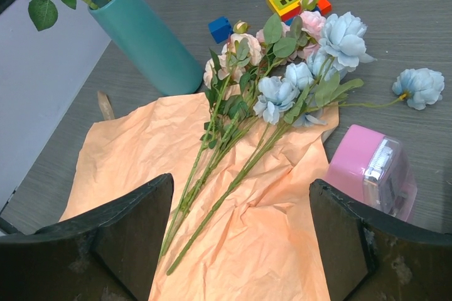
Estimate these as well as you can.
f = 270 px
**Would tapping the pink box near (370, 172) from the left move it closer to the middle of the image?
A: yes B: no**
B: no

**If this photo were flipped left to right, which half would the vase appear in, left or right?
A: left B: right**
B: right

